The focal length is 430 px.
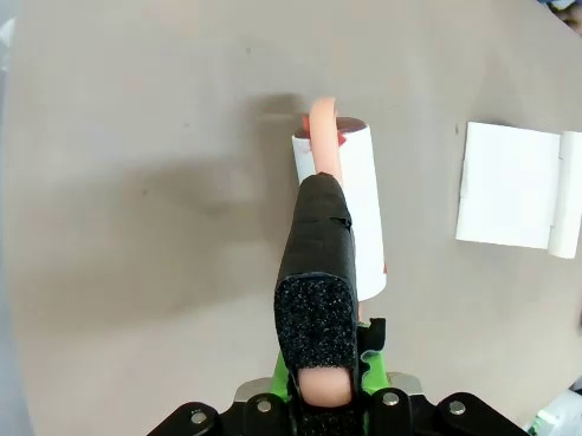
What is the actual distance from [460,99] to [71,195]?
30.1 cm

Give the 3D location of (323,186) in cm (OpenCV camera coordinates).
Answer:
(1.2, -1.1, 15.3)

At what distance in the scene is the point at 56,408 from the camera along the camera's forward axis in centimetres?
20.4

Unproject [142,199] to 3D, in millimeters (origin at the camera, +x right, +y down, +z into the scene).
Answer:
(-78, -10, 216)

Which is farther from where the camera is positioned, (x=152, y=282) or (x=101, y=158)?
(x=152, y=282)

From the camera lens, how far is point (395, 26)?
0.283 m

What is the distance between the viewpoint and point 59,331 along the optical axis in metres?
0.202

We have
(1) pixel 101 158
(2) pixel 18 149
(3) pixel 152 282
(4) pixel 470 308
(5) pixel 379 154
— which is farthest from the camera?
(4) pixel 470 308

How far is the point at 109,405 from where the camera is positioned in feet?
0.727

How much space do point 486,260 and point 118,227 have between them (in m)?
0.337

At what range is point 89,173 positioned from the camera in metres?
0.199

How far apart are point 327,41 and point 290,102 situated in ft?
0.159

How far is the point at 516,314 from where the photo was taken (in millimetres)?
451

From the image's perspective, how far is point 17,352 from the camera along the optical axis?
190mm

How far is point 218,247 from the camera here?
9.58 inches

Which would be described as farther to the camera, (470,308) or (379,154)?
(470,308)

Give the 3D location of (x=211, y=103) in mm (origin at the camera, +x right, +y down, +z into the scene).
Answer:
(-44, -63, 226)

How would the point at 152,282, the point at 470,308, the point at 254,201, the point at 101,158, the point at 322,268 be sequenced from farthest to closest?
1. the point at 470,308
2. the point at 254,201
3. the point at 152,282
4. the point at 101,158
5. the point at 322,268

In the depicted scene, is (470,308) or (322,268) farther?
(470,308)

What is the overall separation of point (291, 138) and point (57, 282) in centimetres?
15.7

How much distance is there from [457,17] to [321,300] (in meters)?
0.320

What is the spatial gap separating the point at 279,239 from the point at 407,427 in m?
0.184

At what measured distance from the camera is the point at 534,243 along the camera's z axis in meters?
0.333
